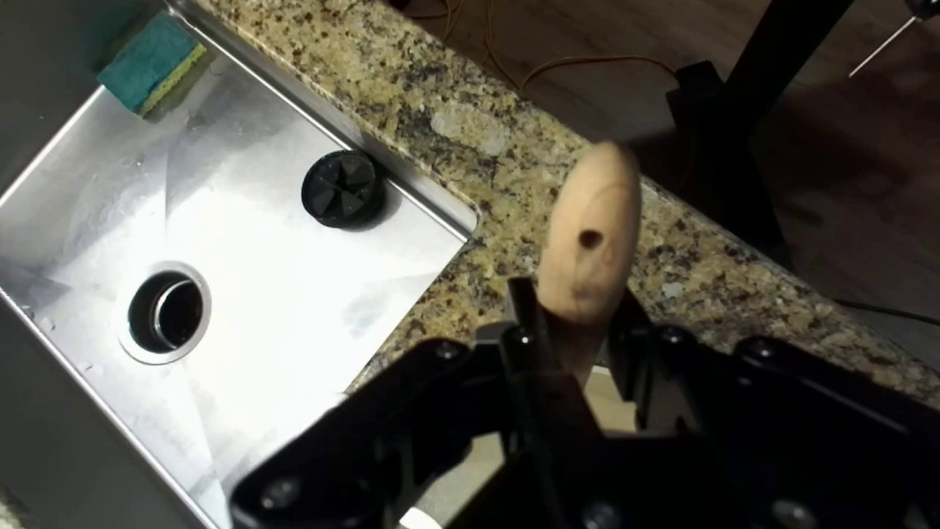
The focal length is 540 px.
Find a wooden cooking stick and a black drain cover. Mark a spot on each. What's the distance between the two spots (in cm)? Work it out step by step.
Wooden cooking stick: pixel (589, 248), depth: about 13.6 cm
Black drain cover: pixel (341, 189), depth: about 55.1 cm
Gap across the image: about 18.0 cm
Depth gap = 55.1 - 13.6 = 41.5 cm
Distance = sqrt(gap across the image^2 + depth gap^2) = sqrt(18.0^2 + 41.5^2) = 45.2 cm
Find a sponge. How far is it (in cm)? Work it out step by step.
Pixel: (151, 63)
Edge pixels: (117, 98), (184, 29)
Size in the image = sqrt((184 - 117)^2 + (98 - 29)^2) = 96 px
True size: about 11.0 cm
Depth = focal length * true size / size in the image = 540 * 11.0 / 96 = 61.9 cm
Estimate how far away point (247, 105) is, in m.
0.62
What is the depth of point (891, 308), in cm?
109.8
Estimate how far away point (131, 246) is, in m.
0.61
